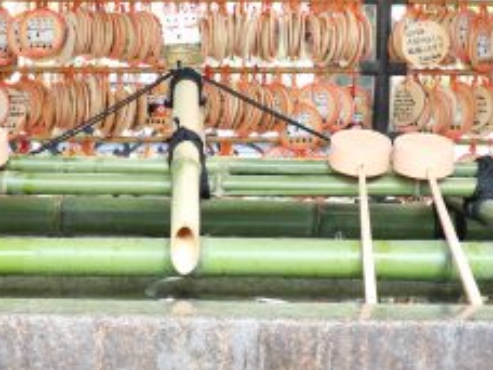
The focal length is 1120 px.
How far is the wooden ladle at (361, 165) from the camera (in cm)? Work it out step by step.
Edges: (380, 132), (364, 304)
Actual size ≈ 32.8 cm
Size in pixels = √((380 − 364)² + (304 − 132)²) = 173 px
Distance from the camera = focal length × actual size / size in pixels = 1120 × 32.8 / 173 = 212.3 cm
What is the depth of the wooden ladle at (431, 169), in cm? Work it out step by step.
Edges: (437, 133), (469, 304)
Actual size ≈ 32.2 cm
Size in pixels = √((469 − 437)² + (304 − 133)²) = 174 px
Distance from the camera = focal length × actual size / size in pixels = 1120 × 32.2 / 174 = 207.3 cm
